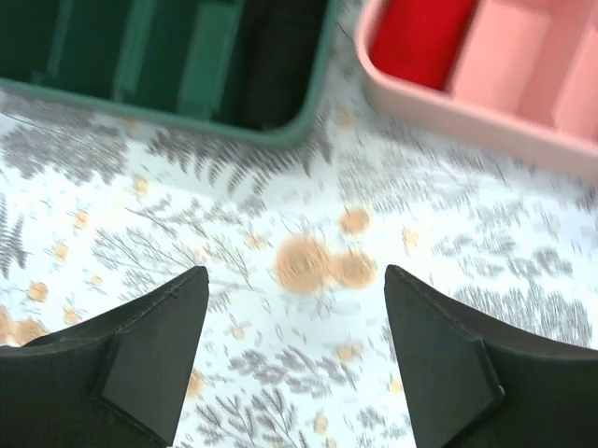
How far is the surface at x=374, y=355 beyond the surface at x=434, y=315 as seen from the camera? Use inches. Tell me briefly. About 7.7 inches further away.
The surface at x=420, y=60 is how far from the camera? Use inches. Tell me briefly. Roughly 9.3 inches from the viewpoint.
What is the distance between the camera and the surface at x=466, y=144? Use inches. Tell me briefly. I'd estimate 11.1 inches.
